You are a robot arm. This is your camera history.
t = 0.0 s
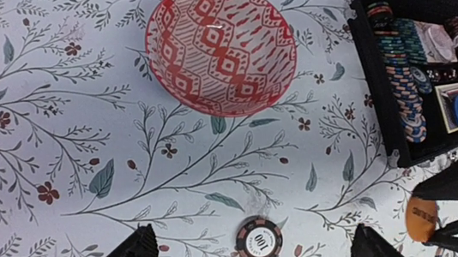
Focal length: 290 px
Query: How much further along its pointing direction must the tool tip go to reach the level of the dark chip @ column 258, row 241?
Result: Approximately 86 mm
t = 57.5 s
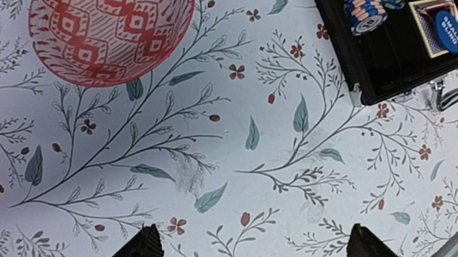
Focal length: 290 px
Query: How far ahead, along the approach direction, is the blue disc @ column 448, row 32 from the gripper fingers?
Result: Approximately 203 mm
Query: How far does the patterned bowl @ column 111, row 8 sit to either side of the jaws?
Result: Left 117 mm
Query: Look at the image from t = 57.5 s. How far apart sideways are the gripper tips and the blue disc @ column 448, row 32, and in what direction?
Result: Right 207 mm
